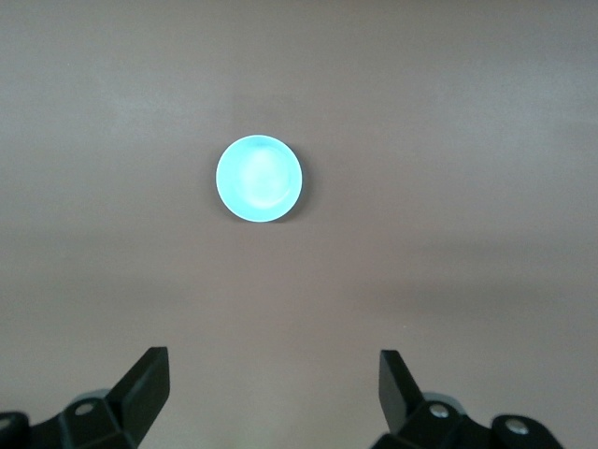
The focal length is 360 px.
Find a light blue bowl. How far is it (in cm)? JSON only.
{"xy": [258, 172], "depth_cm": 53.9}
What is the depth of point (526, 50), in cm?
49.8
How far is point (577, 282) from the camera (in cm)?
55.6
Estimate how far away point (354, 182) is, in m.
0.540
